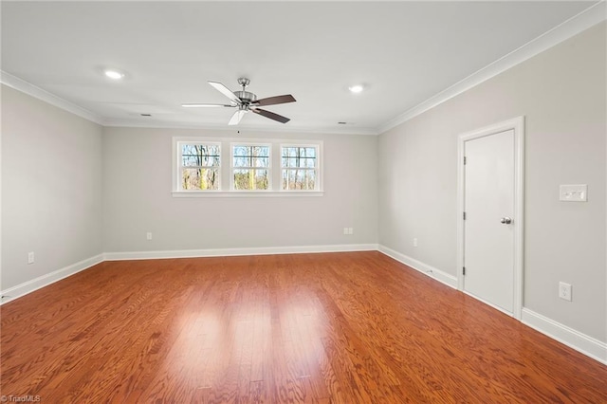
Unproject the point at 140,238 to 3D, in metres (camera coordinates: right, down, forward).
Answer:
(-3.13, 0.70, 4.82)

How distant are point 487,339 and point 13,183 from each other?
5290mm

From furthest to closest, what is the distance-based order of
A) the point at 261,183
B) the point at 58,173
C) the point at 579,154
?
the point at 261,183 → the point at 58,173 → the point at 579,154

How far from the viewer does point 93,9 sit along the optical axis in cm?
185

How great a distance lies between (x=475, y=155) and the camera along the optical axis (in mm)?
3020

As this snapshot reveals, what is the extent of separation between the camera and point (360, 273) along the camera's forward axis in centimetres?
394

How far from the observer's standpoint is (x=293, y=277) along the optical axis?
3.76 m

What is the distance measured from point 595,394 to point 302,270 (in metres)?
3.12

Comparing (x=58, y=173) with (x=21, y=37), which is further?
(x=58, y=173)

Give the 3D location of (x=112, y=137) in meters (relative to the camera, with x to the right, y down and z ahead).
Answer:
(-3.60, -1.21, 4.73)

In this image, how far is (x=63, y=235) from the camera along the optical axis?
3754 millimetres

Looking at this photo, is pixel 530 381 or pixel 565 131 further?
pixel 565 131

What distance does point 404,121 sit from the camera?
14.7ft

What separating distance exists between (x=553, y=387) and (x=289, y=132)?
491 cm

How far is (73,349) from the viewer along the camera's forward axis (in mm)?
2018

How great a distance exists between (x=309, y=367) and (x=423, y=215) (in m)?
3.07

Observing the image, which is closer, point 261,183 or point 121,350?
point 121,350

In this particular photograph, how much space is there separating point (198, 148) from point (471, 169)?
4717 millimetres

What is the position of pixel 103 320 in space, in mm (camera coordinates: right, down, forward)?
(-1982, 1172, 2492)

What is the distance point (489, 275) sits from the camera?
2.81m

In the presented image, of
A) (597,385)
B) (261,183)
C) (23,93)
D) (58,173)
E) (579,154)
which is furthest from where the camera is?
(261,183)

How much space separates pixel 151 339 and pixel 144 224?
3.27m

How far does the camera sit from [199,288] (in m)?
3.32
